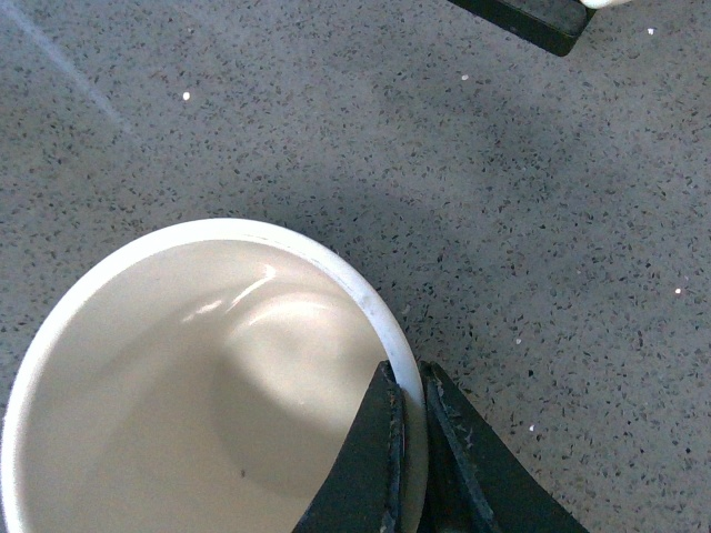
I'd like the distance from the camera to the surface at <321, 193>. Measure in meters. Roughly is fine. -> 0.21 m
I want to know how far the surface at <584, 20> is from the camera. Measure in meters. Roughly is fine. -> 0.22 m
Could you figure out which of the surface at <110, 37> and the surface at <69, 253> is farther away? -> The surface at <110, 37>
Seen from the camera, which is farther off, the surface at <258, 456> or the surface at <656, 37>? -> The surface at <656, 37>
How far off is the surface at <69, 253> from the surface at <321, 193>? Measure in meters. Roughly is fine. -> 0.12 m
